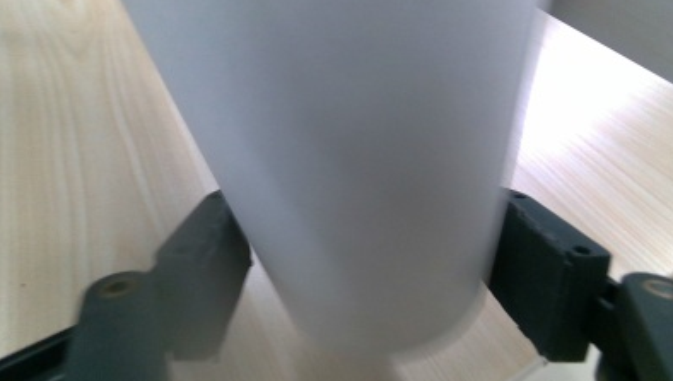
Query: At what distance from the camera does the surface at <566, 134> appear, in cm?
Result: Roughly 27.1 cm.
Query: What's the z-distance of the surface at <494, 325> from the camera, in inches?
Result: Maybe 6.0 in.
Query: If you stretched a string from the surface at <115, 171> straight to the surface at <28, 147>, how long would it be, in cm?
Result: It comes to 4.2 cm.
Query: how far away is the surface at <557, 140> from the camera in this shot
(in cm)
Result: 26.2 cm from the camera.
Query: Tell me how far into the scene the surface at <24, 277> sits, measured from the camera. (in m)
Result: 0.131 m.
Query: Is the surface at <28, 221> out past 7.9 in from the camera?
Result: no
